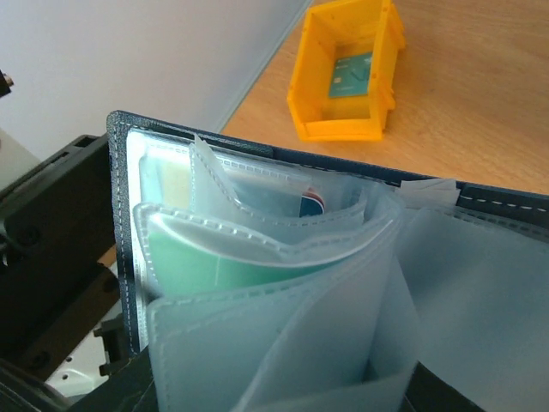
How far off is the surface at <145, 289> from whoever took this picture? roughly 12.3 cm
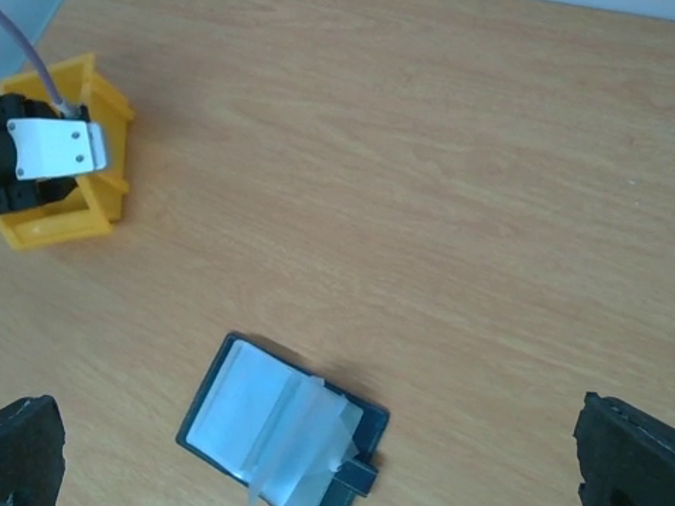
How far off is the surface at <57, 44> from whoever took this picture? roughly 68.3 cm
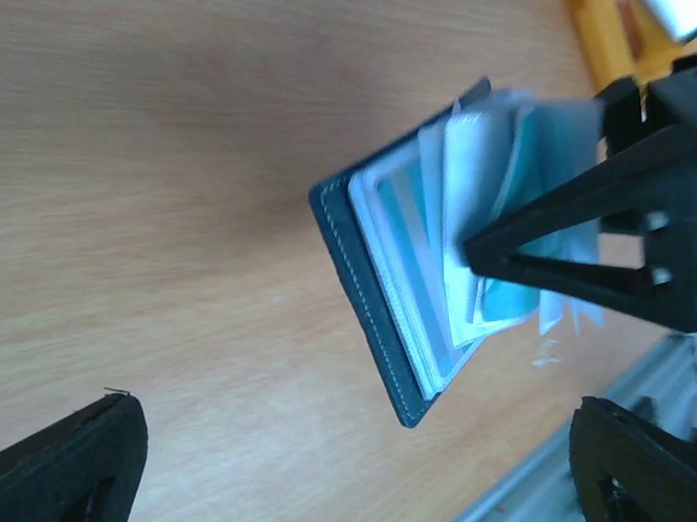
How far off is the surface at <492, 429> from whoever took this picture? roughly 39.8 cm
